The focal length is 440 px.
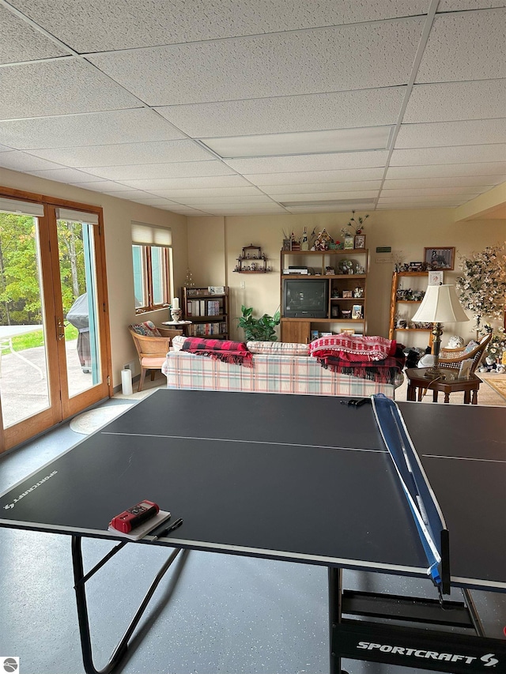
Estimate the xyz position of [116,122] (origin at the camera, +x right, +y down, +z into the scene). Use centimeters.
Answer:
(-76, -120, 246)

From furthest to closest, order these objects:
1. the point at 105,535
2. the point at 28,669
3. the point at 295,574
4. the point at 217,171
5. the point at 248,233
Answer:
the point at 248,233 → the point at 217,171 → the point at 295,574 → the point at 28,669 → the point at 105,535

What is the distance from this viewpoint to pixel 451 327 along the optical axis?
7.03 metres

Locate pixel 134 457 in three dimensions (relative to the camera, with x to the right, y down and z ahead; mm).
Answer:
(-495, 503, 1846)

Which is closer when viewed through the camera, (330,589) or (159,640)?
(330,589)

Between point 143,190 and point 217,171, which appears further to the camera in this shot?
point 143,190

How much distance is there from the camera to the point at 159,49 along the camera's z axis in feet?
5.29

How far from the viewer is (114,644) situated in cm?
187

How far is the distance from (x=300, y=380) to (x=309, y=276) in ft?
11.0

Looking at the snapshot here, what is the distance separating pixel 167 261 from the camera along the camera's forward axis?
23.3 feet

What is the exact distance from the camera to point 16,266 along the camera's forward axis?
12.5 feet

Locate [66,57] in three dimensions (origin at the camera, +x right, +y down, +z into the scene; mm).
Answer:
(-710, -1067, 1681)

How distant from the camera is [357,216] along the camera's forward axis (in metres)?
7.13

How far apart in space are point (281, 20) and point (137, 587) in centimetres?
249

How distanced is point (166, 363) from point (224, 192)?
6.96 ft

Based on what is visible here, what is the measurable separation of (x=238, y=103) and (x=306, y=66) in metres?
0.51

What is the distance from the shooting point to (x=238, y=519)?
54.4 inches

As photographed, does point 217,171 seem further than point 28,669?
Yes

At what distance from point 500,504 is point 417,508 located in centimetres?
30

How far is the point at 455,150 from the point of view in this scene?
10.4 ft

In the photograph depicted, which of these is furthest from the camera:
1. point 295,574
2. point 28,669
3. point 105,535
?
point 295,574

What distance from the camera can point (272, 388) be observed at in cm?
402

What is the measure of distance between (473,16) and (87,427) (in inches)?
163
